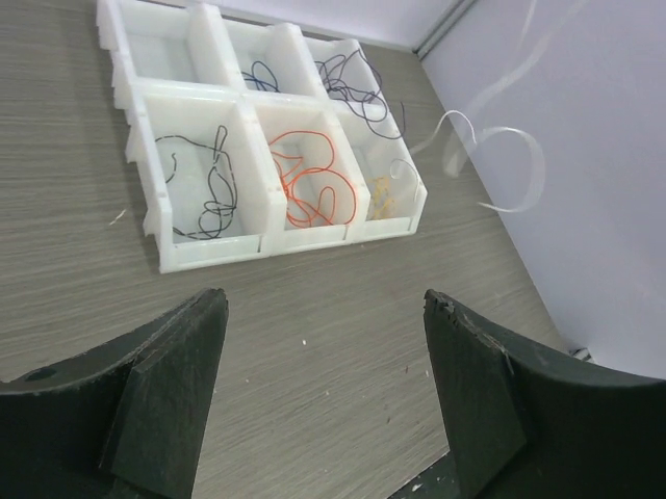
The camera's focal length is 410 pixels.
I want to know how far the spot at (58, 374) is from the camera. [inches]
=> 2.9 inches
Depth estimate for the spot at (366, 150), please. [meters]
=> 0.643 meters
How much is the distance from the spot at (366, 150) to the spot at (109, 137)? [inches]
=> 14.1 inches
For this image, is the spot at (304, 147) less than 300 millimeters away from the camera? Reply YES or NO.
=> NO
